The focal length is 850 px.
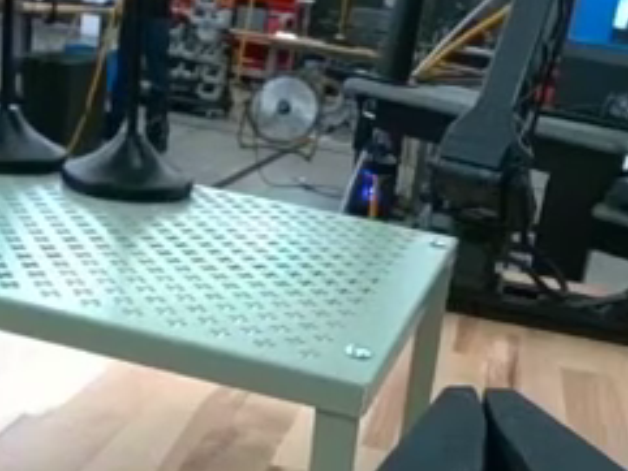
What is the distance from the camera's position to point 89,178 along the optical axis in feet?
1.59

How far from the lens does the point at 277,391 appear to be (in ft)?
0.94

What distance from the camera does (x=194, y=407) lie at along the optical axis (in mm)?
533

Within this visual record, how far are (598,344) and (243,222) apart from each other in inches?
16.91

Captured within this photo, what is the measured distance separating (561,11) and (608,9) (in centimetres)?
35.9

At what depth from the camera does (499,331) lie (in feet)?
2.47

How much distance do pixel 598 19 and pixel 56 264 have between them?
88.7 cm

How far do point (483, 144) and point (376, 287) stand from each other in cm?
39.7

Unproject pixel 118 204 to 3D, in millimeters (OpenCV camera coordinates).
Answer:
(-101, -16, 460)

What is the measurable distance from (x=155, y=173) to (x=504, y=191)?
0.36 metres

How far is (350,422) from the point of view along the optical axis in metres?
0.28

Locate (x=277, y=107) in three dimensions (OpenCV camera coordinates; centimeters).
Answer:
(-15.2, -57.1, 388.2)

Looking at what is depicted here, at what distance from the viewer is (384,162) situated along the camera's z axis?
829mm

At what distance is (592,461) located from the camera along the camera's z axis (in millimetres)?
78

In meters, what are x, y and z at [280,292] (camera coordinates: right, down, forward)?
(-0.013, 0.024, 0.351)

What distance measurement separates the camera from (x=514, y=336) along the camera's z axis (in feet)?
2.44

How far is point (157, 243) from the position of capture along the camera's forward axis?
1.308ft

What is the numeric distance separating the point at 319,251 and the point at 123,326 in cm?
13.5

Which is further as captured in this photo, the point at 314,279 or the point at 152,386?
the point at 152,386
